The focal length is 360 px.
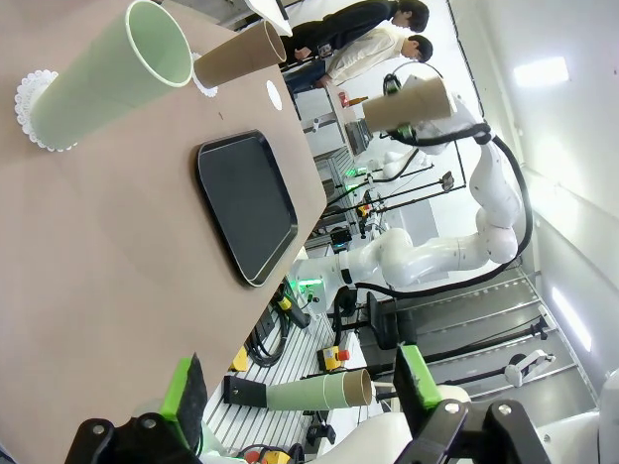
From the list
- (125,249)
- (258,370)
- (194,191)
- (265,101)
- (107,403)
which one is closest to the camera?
(107,403)

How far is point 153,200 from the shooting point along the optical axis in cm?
43.1

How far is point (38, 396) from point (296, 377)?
83.9cm

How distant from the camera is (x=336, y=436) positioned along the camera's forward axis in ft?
3.20

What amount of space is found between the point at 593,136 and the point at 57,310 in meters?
3.05

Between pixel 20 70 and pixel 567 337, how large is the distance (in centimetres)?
391.9

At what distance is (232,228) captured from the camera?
59.8 cm

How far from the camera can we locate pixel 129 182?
0.40m

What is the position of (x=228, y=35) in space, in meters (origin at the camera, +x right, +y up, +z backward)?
(-0.204, 0.500, -0.808)

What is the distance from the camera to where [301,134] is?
118.9cm

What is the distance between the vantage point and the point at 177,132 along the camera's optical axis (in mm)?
516

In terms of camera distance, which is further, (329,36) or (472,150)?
(472,150)

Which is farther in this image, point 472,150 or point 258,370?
point 472,150

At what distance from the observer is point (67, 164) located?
309 millimetres

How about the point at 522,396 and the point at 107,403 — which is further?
the point at 522,396

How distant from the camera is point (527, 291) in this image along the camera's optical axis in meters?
3.53

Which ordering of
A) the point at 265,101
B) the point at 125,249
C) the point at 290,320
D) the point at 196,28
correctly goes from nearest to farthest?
the point at 125,249, the point at 196,28, the point at 265,101, the point at 290,320

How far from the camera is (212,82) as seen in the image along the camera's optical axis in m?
0.62

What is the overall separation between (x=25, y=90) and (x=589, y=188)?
3253mm

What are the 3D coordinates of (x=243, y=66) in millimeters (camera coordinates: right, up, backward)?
(-116, 293, -588)

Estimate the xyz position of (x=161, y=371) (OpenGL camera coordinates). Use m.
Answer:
(-0.168, -0.157, -0.364)

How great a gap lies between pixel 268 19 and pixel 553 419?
324.6 cm

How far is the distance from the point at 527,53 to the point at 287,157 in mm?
2886
